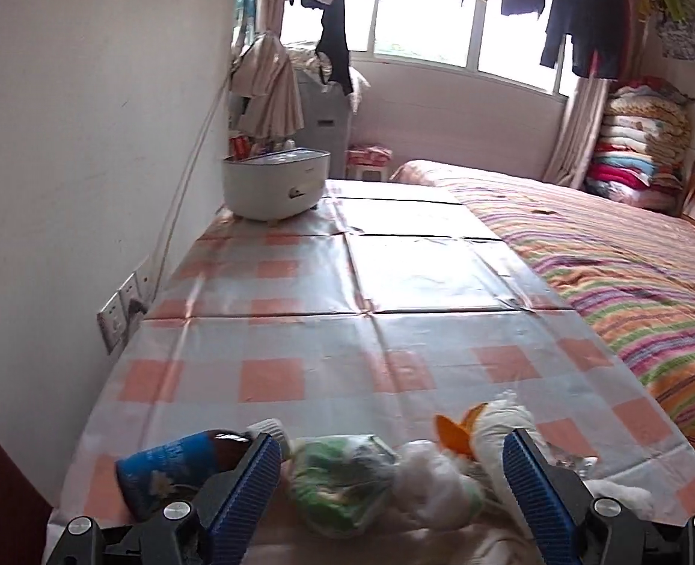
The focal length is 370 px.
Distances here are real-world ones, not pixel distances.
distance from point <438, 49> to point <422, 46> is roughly 0.12 m
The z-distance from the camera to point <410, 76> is 2.37 m.
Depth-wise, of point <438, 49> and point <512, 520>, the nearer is point <512, 520>.
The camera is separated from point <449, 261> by 0.55 m.
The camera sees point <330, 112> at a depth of 1.93 m.
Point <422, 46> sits 2.30 m from the camera.
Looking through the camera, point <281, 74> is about 1.52 m away.
